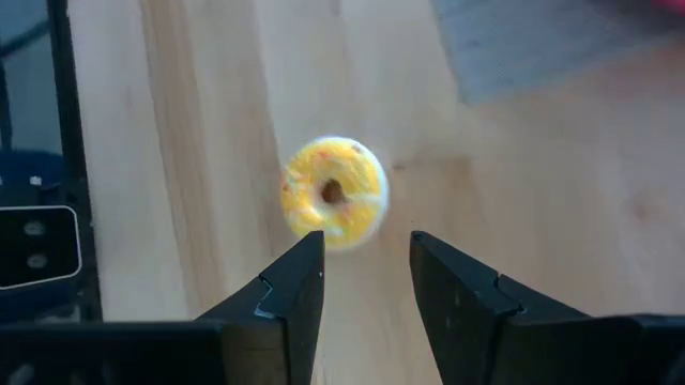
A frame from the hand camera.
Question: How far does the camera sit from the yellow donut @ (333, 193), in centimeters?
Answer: Maybe 15.0 cm.

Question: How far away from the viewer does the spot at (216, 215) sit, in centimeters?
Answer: That's 19.0 cm.

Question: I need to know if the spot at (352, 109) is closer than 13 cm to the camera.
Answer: No

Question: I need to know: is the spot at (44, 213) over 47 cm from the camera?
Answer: No

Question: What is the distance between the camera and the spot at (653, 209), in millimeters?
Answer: 123 mm or so.

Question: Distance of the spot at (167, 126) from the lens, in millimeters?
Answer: 205 mm.

